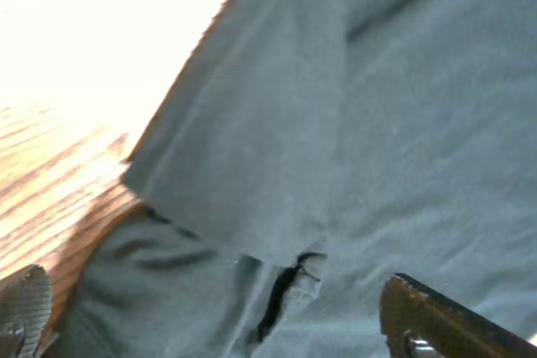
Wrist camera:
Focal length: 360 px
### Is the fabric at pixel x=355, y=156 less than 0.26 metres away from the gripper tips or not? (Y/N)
Y.

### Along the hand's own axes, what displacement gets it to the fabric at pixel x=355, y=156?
Right: 0.092 metres; down: 0.034 metres; forward: 0.149 metres.

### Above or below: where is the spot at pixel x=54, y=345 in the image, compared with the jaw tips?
Below.

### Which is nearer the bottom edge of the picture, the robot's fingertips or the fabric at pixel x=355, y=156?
The robot's fingertips.

